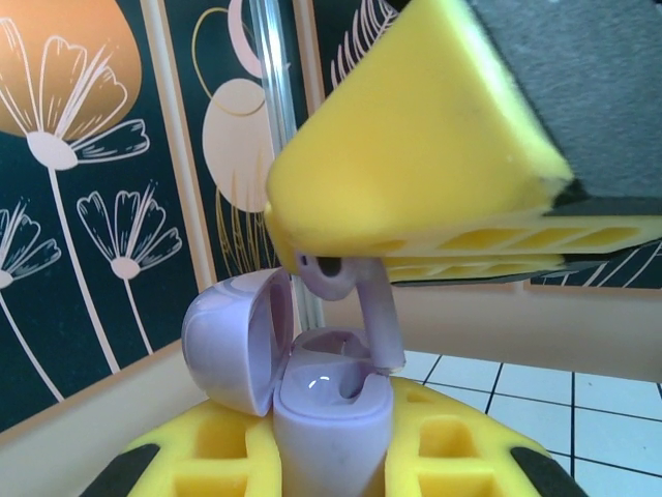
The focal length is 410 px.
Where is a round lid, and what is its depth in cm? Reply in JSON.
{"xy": [238, 331], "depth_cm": 6.5}
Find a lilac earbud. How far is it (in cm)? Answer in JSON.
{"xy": [332, 279], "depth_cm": 6.5}
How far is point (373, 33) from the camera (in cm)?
71.6
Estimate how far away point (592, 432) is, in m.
0.48
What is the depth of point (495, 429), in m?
0.07
